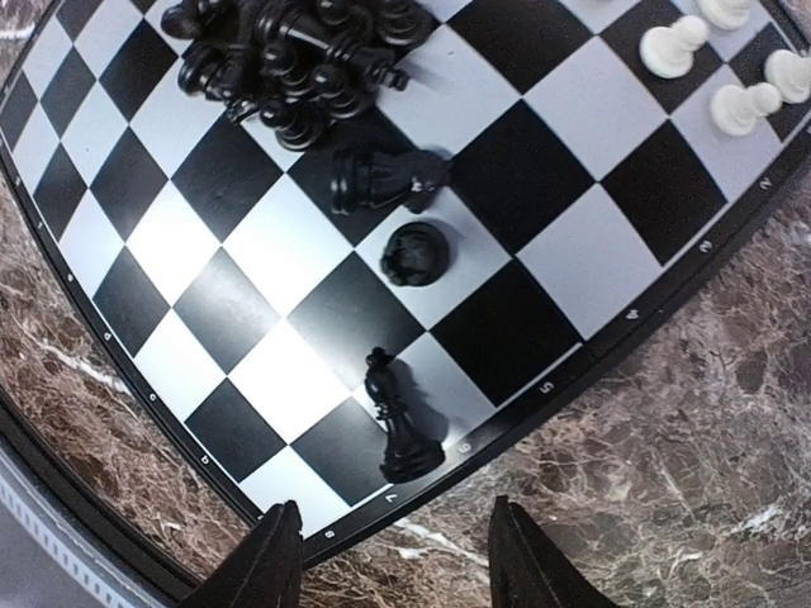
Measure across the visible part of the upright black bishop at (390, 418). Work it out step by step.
True size: about 3.5 cm
Edge pixels: (366, 375), (421, 475)
Size in pixels = sqrt((421 - 366)^2 + (475 - 375)^2) = 114 px
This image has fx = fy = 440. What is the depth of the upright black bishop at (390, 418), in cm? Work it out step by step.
Depth = focal length * true size / size in pixels = 440 * 3.5 / 114 = 13.5 cm
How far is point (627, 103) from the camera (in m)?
0.102
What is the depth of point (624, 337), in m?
0.115
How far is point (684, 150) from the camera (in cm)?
10.1
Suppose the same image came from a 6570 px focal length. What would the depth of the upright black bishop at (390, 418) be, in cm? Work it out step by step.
Depth = focal length * true size / size in pixels = 6570 * 3.5 / 114 = 201.7 cm
